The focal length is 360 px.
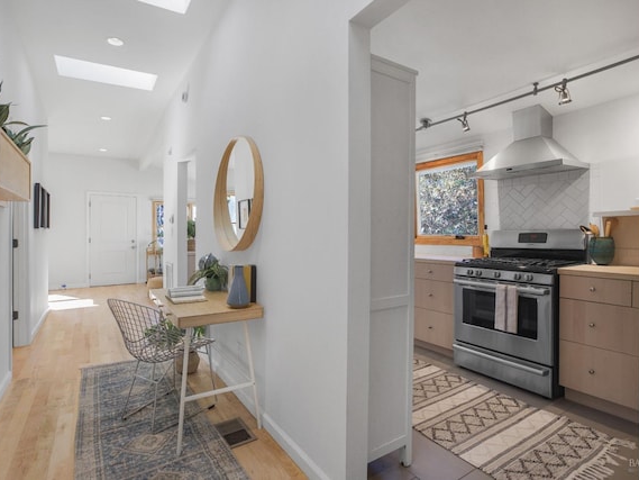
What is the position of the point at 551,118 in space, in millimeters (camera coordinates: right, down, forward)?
(2167, -1132, 3452)

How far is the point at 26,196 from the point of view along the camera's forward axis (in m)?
2.49

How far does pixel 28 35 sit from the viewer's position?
10.8 ft

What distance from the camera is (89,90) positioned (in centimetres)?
450

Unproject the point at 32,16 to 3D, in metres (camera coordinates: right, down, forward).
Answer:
(-2.46, -1.91, 3.03)

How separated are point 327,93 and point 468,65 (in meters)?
1.71

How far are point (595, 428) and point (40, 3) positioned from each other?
511 centimetres

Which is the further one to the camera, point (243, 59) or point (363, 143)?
point (243, 59)

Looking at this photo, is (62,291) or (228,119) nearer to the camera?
(228,119)

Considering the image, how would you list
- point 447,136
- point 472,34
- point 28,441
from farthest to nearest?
point 447,136 → point 472,34 → point 28,441

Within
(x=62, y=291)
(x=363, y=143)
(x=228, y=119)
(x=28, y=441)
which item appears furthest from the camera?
(x=62, y=291)

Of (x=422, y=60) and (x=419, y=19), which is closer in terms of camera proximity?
(x=419, y=19)

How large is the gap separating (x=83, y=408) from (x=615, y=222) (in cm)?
422

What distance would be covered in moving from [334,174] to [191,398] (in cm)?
150

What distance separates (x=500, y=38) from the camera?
246 centimetres

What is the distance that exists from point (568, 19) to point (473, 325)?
7.69ft

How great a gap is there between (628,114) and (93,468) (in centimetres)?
439

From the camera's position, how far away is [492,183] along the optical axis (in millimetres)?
3970

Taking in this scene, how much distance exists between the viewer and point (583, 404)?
272 centimetres

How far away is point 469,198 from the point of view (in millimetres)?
4273

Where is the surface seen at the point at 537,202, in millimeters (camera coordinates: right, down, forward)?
(2089, -356, 3547)

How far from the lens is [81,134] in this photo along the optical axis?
628cm

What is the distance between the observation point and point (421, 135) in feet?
14.5
